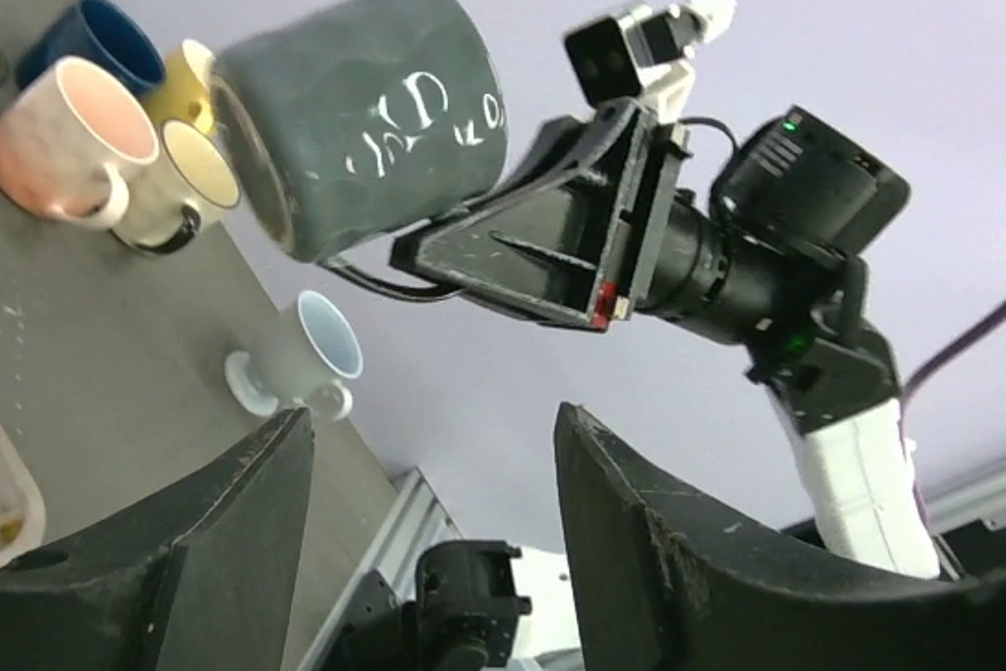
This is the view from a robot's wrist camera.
- If the robot picked up the blue mug located at x=94, y=30, which horizontal direction would it need to carry it to reach the grey mug located at x=362, y=117?
A) left B) right
- B
- Is the blue mug located at x=94, y=30 farther from the camera than the grey mug located at x=362, y=117? Choose farther if so, closer if not.
A) closer B) farther
- B
- Estimate the width of the grey mug located at x=362, y=117: is it above 20 cm?
A) No B) Yes
- A
